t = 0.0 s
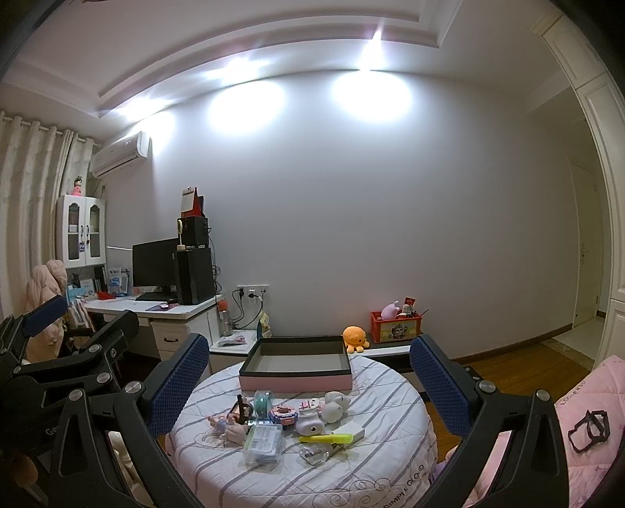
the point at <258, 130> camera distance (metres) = 1.61
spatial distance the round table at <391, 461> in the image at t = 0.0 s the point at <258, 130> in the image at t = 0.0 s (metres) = 1.98
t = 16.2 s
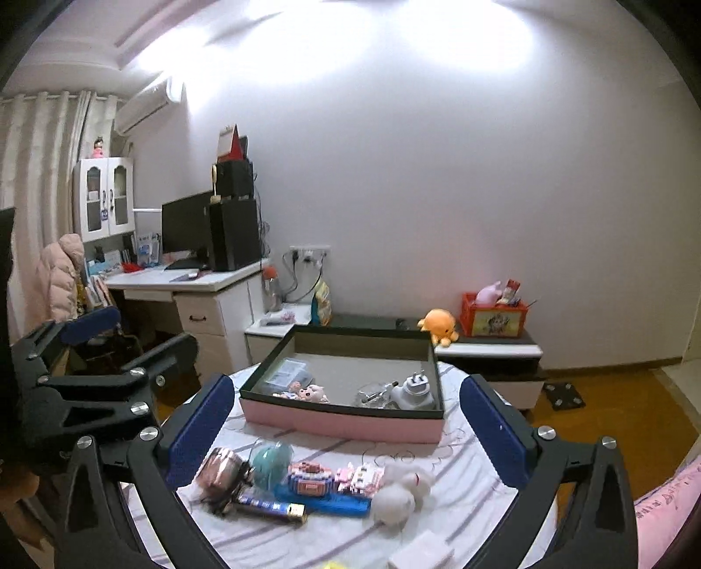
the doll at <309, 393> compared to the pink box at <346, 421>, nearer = pink box
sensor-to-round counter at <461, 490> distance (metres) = 0.22
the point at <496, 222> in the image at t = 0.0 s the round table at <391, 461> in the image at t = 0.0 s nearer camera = round table at <391, 461> in the image at t = 0.0 s
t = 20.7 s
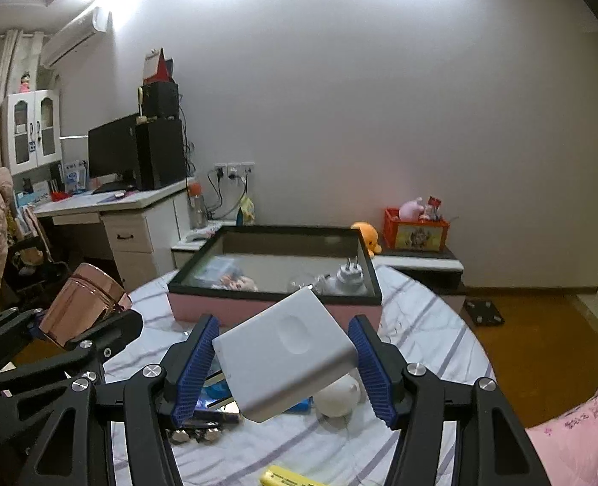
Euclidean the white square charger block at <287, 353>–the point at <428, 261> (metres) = 1.22
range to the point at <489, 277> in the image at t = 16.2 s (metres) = 1.29
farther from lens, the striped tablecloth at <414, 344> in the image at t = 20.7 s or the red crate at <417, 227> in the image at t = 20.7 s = red crate
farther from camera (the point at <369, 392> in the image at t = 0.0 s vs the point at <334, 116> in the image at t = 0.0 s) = point at <334, 116> in the image at t = 0.0 s
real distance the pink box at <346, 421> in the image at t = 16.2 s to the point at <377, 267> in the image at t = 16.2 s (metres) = 1.17
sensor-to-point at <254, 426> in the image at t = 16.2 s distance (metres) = 0.35
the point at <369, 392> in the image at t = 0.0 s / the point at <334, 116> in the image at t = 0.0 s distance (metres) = 1.78
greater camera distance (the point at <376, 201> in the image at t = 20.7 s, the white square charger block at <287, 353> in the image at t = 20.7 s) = point at <376, 201> in the image at t = 20.7 s
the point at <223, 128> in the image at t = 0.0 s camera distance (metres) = 1.63
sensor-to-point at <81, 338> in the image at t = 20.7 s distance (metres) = 0.09
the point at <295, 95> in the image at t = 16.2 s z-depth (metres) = 1.20
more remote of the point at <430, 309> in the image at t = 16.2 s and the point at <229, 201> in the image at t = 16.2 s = point at <430, 309> in the image at t = 16.2 s
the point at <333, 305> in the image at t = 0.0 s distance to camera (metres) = 1.68
